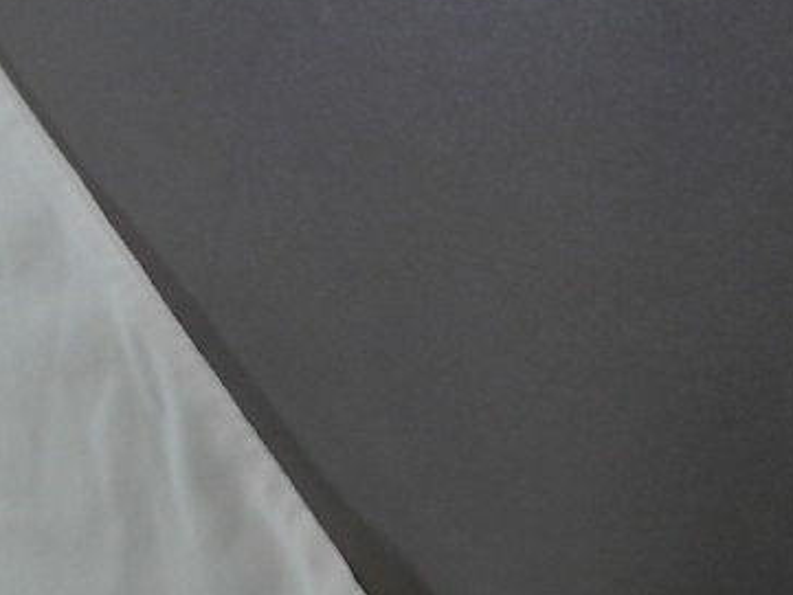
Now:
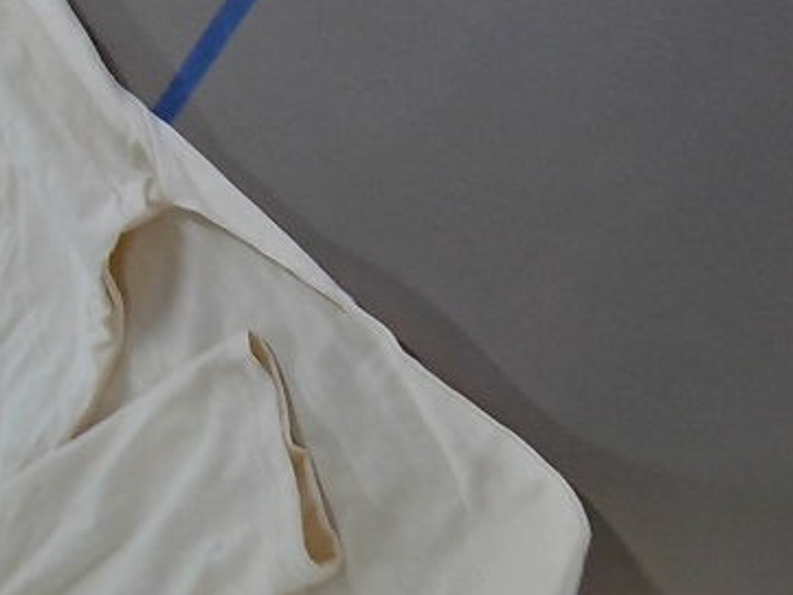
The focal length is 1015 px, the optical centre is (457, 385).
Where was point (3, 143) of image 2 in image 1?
out of view
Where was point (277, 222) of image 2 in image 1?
out of view
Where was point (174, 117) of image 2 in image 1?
out of view
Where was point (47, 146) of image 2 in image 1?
out of view
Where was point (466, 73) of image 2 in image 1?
out of view
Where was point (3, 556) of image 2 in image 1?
out of view
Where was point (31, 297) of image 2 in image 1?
out of view
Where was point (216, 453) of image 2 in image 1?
out of view
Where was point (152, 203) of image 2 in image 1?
out of view
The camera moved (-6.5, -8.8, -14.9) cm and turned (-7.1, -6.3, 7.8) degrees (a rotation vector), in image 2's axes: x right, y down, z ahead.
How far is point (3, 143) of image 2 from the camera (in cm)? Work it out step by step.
Match in image 1: out of view, so can't triangulate
Estimated depth ≈ 40.5 cm
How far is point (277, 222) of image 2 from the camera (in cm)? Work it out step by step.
Match in image 1: out of view, so can't triangulate
Estimated depth ≈ 36.4 cm
